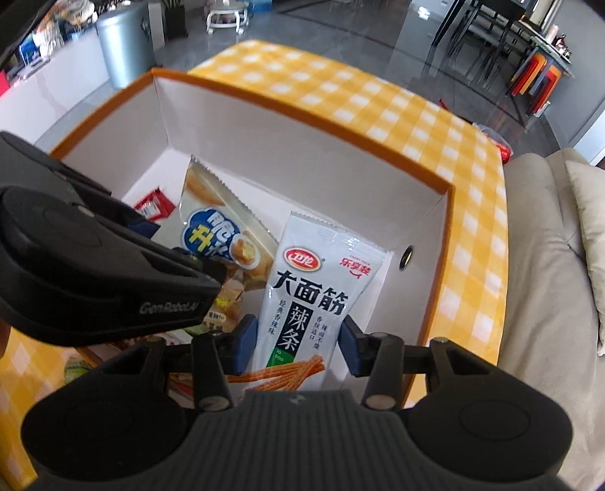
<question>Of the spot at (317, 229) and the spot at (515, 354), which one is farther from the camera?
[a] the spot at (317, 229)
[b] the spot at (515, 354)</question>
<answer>[b]</answer>
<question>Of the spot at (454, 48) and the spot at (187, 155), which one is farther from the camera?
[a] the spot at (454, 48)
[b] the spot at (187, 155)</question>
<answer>[a]</answer>
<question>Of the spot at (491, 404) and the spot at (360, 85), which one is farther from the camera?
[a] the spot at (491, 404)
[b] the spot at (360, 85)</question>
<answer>[b]</answer>
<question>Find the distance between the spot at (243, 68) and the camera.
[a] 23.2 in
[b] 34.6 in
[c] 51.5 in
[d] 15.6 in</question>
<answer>[d]</answer>
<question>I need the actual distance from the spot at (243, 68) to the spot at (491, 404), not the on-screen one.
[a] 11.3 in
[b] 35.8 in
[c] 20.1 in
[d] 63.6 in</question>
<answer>[c]</answer>
